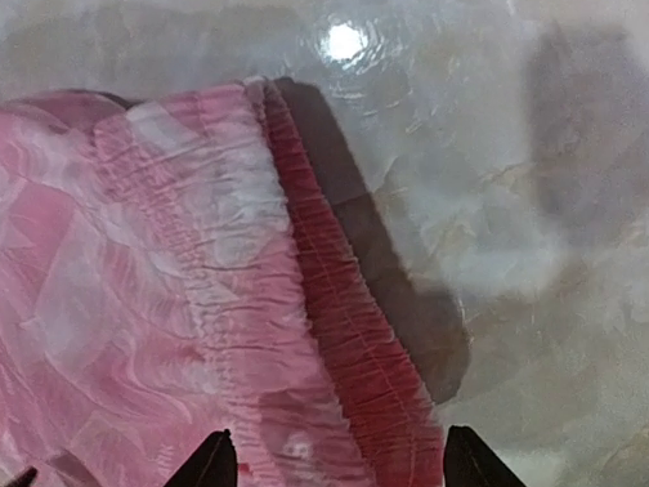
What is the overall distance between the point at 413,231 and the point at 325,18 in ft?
0.231

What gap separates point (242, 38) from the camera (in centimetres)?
12.7

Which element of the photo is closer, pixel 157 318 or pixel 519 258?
pixel 519 258

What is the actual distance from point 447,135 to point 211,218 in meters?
0.070

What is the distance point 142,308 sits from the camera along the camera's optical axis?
15.7 cm

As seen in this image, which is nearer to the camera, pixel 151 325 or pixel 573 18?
pixel 573 18

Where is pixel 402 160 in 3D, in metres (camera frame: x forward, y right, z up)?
(0.127, 0.023, 0.025)

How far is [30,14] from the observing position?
0.147 meters

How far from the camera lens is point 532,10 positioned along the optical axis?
100 mm

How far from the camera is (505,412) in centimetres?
15.1

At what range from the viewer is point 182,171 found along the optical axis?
10.2 cm

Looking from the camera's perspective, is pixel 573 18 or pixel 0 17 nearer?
pixel 573 18

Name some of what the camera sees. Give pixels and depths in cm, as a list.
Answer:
- waistband [321, 305]: 13.5 cm

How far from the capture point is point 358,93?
0.124 metres

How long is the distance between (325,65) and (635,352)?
0.473 feet

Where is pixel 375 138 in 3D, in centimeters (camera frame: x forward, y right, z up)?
(12.7, 1.5, 3.1)

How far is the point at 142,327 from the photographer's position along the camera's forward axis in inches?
6.26

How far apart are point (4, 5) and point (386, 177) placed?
0.645 ft
